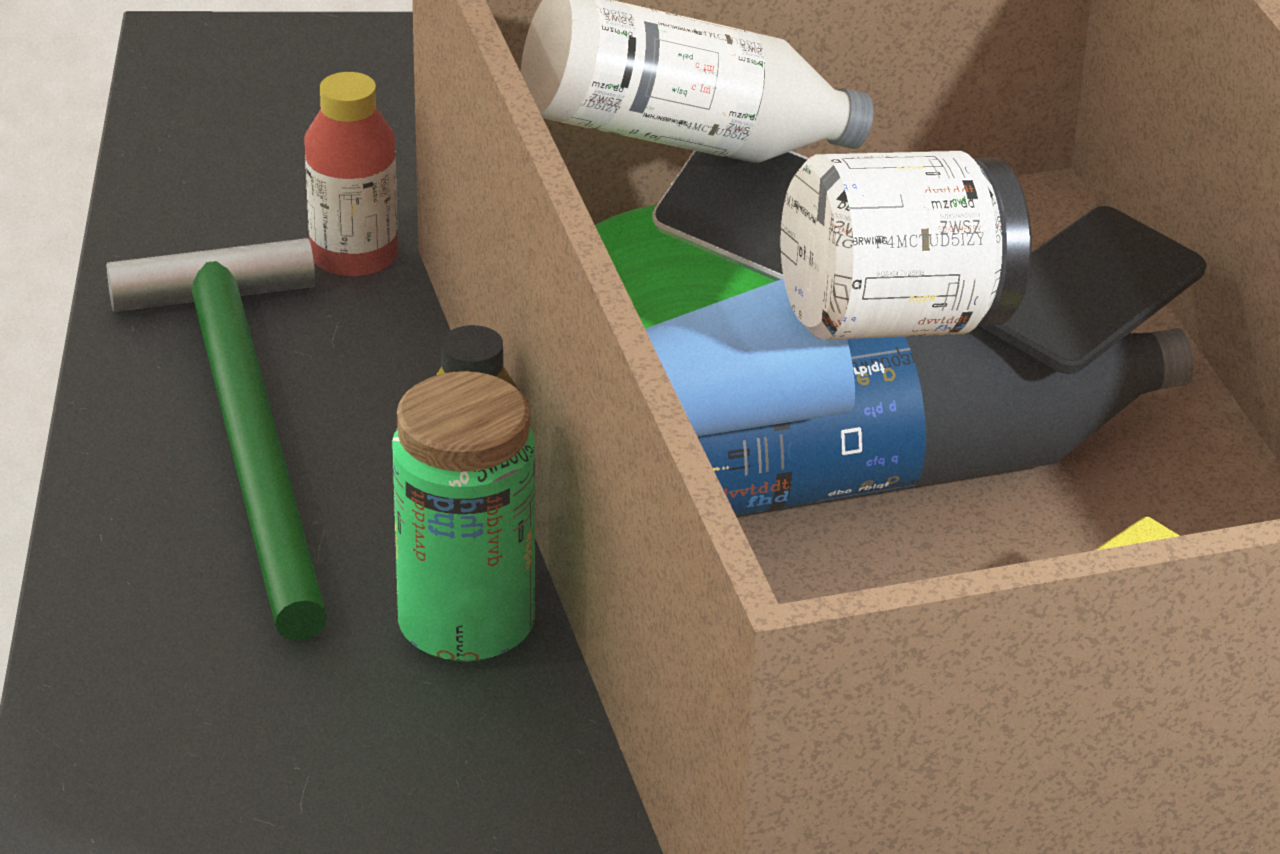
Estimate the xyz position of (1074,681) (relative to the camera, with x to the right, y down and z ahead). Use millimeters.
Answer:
(174, 102, 1332)

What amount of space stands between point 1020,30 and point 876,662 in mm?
663

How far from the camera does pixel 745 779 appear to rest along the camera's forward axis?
4.320 feet

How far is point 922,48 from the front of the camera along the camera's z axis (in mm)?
1854

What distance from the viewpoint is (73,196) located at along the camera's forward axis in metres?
3.331

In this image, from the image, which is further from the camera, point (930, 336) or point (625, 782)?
point (930, 336)

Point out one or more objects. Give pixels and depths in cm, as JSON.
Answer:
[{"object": "jar", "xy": [904, 244], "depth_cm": 149.0}, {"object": "bottle", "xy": [351, 179], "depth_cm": 179.8}]

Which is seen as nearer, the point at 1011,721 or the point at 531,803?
the point at 1011,721

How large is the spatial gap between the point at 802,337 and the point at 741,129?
0.564 feet

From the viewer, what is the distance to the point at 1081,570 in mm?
1301

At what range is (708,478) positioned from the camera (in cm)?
134.2

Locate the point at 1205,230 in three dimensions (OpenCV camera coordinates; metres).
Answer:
(0.300, -0.104, 1.760)

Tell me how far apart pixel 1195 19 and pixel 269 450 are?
1.739 ft

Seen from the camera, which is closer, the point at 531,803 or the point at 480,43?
the point at 531,803

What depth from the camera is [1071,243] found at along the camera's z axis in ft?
5.586

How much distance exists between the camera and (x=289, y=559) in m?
1.601

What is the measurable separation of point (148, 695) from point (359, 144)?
0.371m

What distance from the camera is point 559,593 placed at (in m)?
1.620
